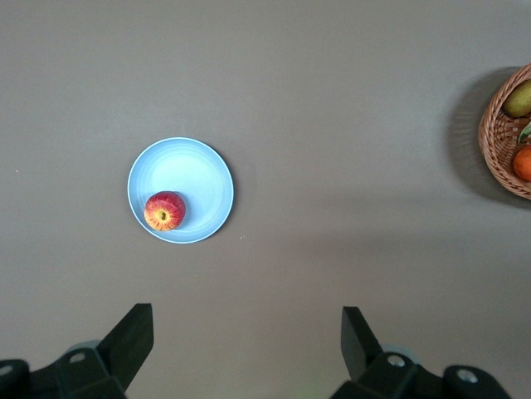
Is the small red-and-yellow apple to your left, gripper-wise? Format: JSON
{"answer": true}
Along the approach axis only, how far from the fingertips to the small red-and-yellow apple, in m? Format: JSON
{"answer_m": 0.405}
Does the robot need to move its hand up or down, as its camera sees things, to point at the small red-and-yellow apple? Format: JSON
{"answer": "up"}
